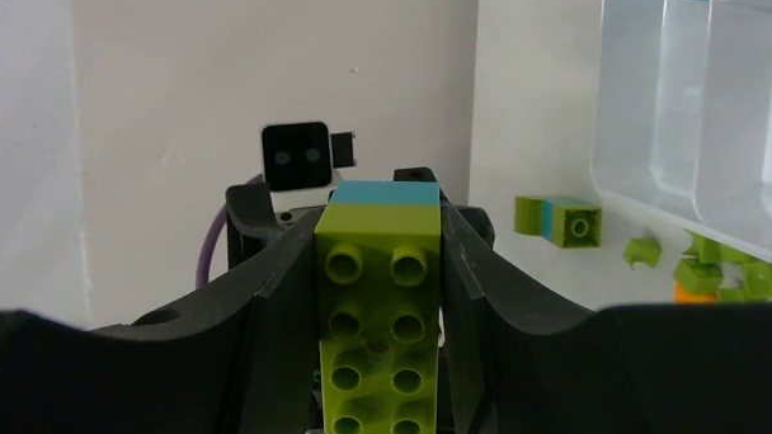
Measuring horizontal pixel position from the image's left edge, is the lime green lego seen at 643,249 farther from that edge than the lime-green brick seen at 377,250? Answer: yes
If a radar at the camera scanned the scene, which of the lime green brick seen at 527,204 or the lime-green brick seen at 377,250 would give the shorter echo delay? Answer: the lime-green brick
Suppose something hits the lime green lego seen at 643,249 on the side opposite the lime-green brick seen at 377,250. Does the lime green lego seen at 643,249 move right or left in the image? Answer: left
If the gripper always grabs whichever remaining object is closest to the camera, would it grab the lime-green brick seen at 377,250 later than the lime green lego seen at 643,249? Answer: no
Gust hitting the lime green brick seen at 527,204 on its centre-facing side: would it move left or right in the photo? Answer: right
